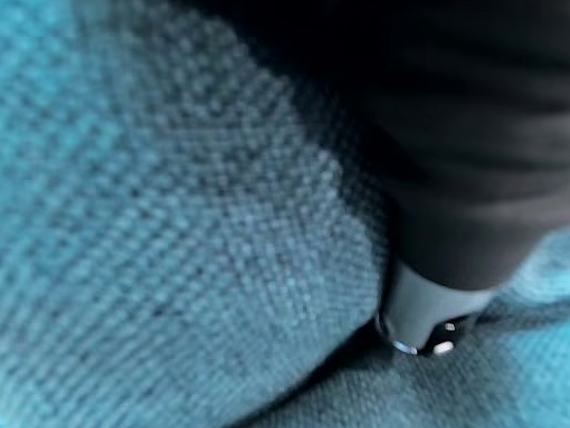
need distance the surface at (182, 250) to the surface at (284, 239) about 2.2 cm
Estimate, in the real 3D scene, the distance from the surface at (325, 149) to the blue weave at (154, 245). about 4.0 cm
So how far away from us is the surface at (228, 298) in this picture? about 7.5 cm
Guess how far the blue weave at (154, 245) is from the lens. about 7.1 cm
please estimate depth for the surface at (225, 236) about 7.4 cm
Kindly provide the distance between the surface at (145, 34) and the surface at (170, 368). about 6.5 cm
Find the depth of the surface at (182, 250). about 7.2 cm
